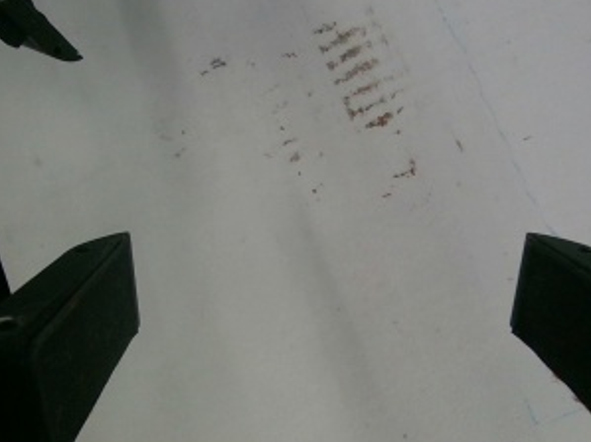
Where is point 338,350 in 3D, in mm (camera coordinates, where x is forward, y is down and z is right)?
(239, 72, 24)

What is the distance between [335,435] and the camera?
0.234m

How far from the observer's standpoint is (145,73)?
0.850ft

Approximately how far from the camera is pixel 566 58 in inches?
10.07

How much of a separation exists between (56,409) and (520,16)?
300mm

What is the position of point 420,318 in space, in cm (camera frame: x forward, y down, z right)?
(24.1, 5.5, 6.9)

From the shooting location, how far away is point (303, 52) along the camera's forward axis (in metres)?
0.259

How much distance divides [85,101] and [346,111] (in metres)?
0.158

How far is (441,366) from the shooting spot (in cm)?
23.8

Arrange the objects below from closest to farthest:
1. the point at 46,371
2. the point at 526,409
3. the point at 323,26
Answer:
the point at 46,371 < the point at 526,409 < the point at 323,26

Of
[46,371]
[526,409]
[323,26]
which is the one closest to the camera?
[46,371]

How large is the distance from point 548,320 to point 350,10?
0.228 metres

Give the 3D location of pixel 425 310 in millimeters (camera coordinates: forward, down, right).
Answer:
(241, 50, 73)

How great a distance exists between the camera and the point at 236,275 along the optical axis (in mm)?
245

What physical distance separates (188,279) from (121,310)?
15.8cm

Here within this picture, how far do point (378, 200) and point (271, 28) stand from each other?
0.122 metres

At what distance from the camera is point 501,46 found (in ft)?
0.844

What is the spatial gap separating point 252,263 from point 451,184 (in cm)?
12.3

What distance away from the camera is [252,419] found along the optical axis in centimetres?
23.6

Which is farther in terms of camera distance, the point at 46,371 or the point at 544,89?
the point at 544,89

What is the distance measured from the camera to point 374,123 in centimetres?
25.3

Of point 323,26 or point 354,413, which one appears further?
point 323,26
